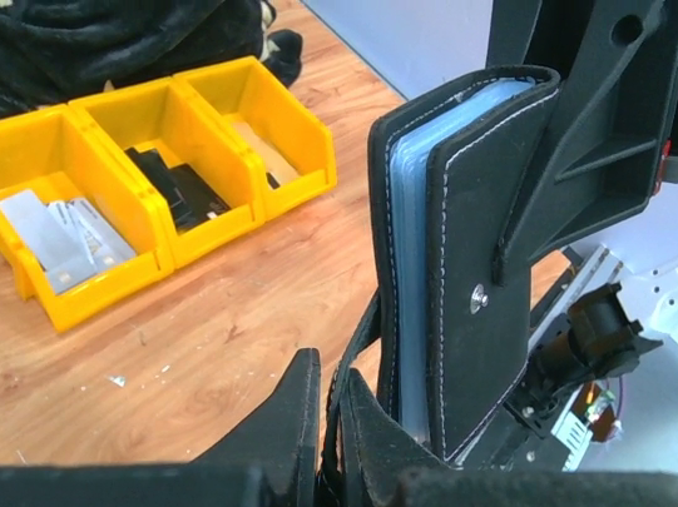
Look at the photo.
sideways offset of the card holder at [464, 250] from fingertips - Right 33 mm
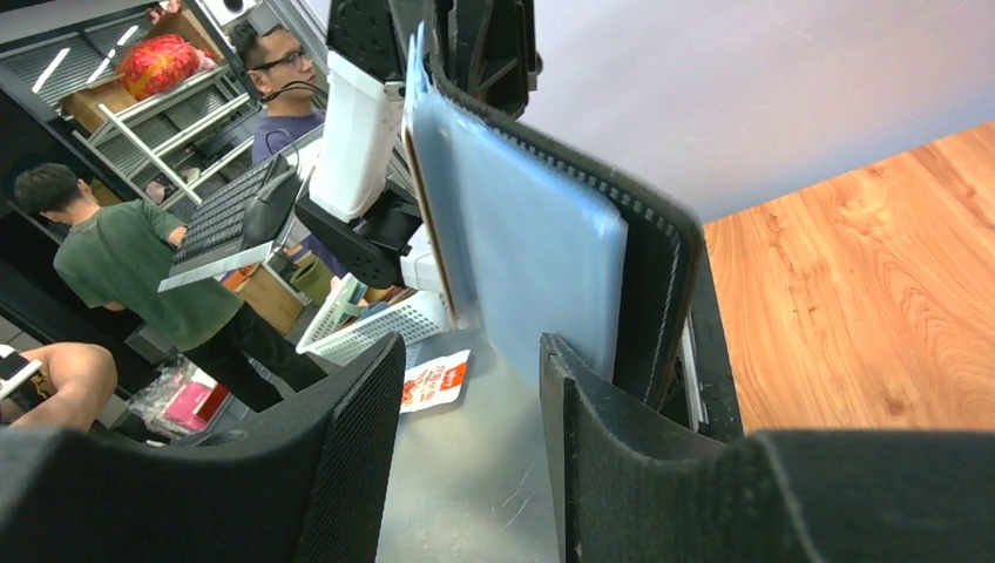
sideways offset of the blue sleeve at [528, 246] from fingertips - Right 15 mm
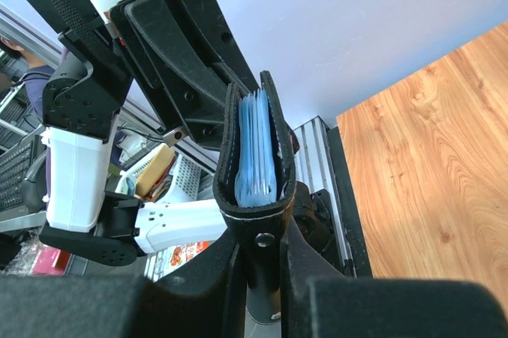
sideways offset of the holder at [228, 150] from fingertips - Left 11 mm
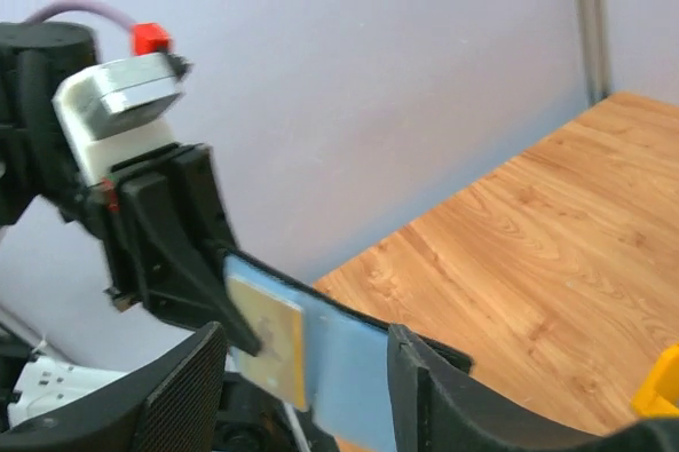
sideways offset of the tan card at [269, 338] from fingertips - Left 28 mm
